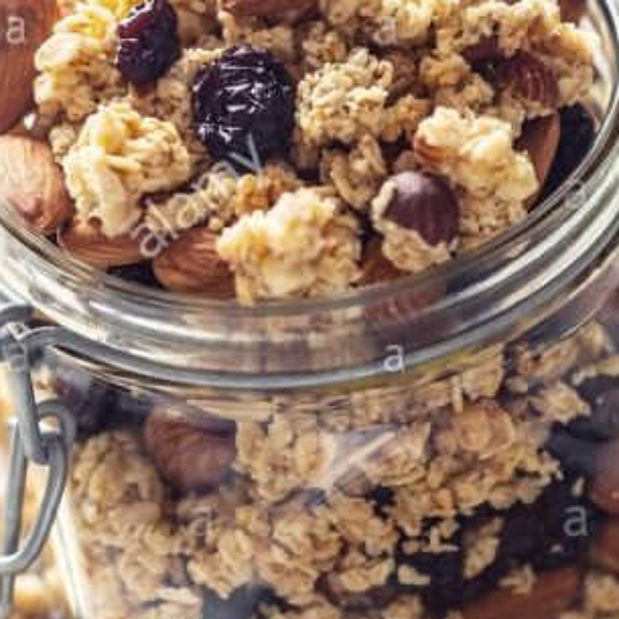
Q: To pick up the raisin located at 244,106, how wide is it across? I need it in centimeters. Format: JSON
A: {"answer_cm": 1.4}
